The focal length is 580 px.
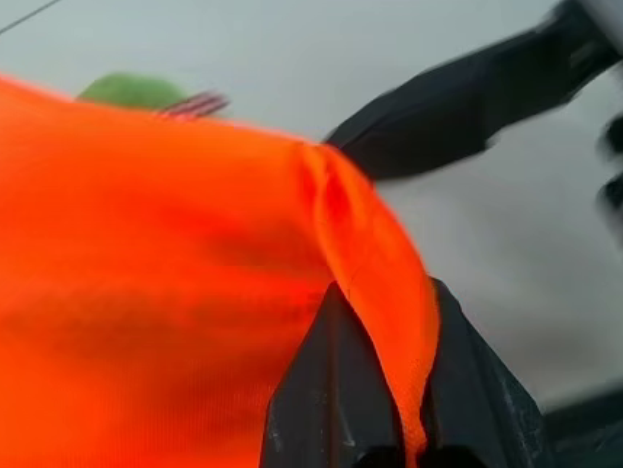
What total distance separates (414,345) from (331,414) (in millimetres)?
13

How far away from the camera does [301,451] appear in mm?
61

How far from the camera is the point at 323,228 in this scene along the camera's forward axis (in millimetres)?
79

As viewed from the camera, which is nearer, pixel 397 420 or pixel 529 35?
pixel 397 420

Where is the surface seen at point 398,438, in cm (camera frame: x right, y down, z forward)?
(1.0, 2.2, 6.2)

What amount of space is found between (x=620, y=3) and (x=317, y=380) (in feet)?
0.37

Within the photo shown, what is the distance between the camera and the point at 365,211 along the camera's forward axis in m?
0.08

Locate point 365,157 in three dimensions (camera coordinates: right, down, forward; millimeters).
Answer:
(13, -19, 141)

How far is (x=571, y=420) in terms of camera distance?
96mm

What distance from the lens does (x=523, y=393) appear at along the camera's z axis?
0.221ft

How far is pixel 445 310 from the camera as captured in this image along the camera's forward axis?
0.247 ft

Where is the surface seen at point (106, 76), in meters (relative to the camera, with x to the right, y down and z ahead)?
(-0.084, -0.065, 0.238)

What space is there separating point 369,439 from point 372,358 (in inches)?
0.45

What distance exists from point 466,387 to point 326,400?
0.02m

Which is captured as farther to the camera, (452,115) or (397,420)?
(452,115)

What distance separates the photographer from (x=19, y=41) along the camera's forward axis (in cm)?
25.3

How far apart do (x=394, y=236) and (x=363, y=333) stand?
0.01m

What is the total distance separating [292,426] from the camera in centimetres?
6.4

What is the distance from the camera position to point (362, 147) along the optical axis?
13.9 centimetres

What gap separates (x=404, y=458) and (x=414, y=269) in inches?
0.94

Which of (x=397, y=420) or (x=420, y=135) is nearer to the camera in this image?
(x=397, y=420)
